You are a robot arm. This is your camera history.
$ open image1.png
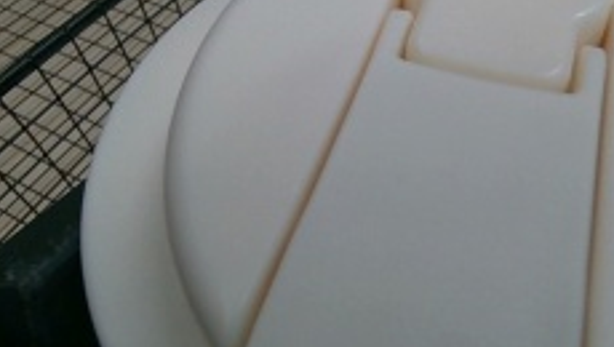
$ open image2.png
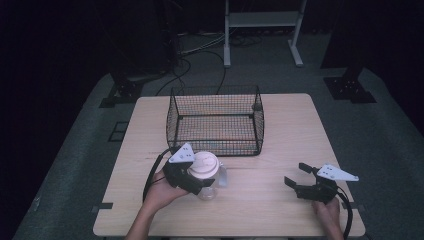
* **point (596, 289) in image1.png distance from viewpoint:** 5.2 centimetres.
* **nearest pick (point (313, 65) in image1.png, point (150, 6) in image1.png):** Point (313, 65) in image1.png.
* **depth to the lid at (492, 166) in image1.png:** 5.8 centimetres.
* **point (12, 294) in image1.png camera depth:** 6.8 centimetres.
